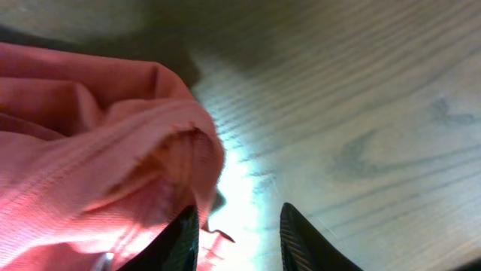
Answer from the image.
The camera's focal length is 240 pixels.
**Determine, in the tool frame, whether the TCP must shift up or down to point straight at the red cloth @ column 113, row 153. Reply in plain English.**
In the gripper frame, the vertical direction toward the red cloth @ column 113, row 153 is up.

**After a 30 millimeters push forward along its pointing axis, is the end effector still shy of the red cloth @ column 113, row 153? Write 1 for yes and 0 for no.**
0

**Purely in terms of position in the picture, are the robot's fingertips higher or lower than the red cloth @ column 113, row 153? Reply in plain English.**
In the picture, the robot's fingertips appear lower than the red cloth @ column 113, row 153.

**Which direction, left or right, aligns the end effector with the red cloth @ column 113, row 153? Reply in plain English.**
Horizontally, the red cloth @ column 113, row 153 is offset from the gripper to the left.

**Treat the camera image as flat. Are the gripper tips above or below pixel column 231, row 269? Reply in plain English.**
The gripper tips appear above pixel column 231, row 269 in the camera image.

